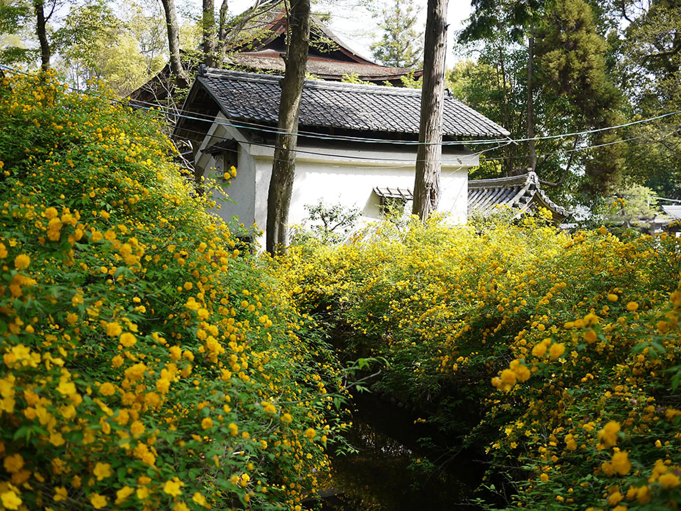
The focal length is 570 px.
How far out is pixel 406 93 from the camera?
13812 mm

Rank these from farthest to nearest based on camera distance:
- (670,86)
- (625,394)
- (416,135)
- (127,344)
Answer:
(670,86), (416,135), (625,394), (127,344)

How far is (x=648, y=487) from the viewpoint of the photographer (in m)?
1.31

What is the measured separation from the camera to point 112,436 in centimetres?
146

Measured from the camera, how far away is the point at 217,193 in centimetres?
1259

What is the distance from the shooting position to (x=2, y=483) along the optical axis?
48.2 inches

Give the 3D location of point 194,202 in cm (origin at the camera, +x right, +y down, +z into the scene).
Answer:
(-100, -36, 391)

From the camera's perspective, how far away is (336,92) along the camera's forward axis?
12.9 m

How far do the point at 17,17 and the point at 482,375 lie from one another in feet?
39.0

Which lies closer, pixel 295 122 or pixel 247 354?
pixel 247 354

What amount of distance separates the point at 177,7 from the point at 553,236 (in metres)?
12.6

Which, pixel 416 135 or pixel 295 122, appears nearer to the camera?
pixel 295 122

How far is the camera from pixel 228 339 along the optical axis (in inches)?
103

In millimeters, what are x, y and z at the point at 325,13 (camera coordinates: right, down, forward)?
(-379, -6018, 14125)

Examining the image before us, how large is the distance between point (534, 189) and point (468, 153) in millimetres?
1934

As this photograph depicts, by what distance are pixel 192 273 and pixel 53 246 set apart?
80 cm

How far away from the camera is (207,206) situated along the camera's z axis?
15.2ft

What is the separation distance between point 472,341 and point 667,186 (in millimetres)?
46073

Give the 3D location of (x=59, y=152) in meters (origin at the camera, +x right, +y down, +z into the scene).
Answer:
(-2.16, -0.79, 4.36)

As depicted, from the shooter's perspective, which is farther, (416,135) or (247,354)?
(416,135)

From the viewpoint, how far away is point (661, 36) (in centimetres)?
1841

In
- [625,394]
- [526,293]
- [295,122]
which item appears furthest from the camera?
[295,122]

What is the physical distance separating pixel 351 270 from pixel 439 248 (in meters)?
1.61
